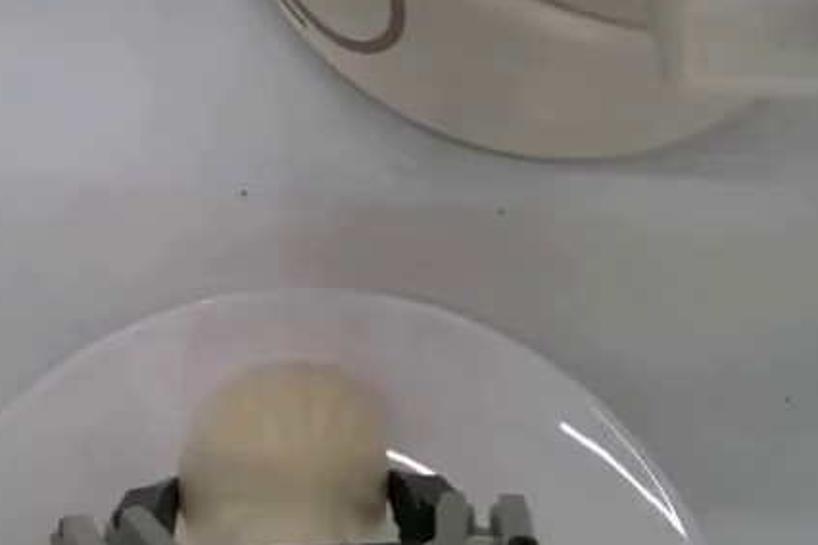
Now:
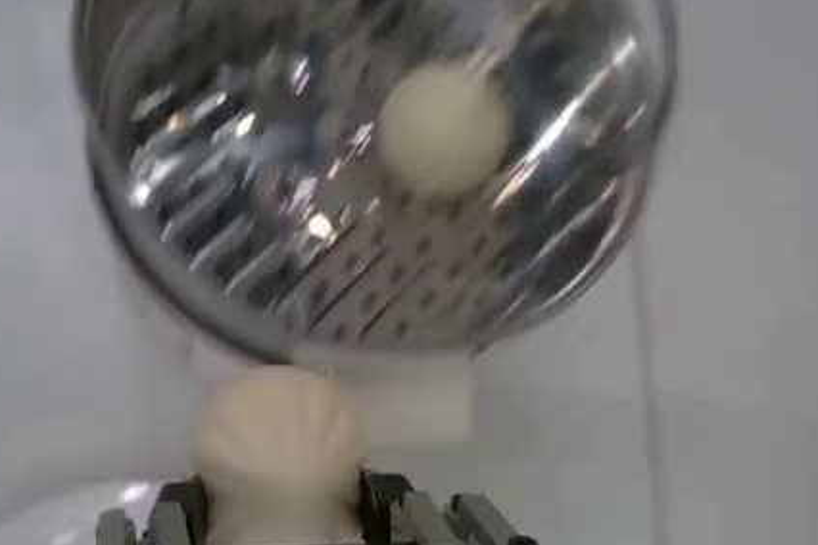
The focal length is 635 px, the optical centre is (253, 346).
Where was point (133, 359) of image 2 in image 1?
[273, 101]
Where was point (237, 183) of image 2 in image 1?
out of view
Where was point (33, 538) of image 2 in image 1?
[123, 397]
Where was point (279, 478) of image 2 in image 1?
moved
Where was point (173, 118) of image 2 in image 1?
out of view
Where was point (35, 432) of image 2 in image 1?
[113, 225]
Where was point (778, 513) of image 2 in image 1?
out of view
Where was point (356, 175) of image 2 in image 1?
out of view
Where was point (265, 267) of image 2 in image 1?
out of view
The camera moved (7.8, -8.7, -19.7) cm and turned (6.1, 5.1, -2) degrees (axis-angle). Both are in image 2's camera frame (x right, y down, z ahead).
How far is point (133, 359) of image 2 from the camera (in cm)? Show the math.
Same point in image 1: (273, 101)
Lens distortion: small
Without the rotation = (273, 101) rotated by (-6.1, -5.1, 2) degrees = (224, 176)
Shift in y = 176 − 359 = -183 px
Pixels from centre = 176 − 346 = -170 px
Depth = (focal length × move down − pixels from centre × move ahead) / shift = (635 × (-8.7) − (-170) × (-19.7)) / (-183) = (-5524.5 − 3349) / (-183) = -8873.5 / (-183) = 48.5 cm
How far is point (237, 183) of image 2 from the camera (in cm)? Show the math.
Same point in image 1: out of view, so can't triangulate
Depth by eye ≈ 35.9 cm
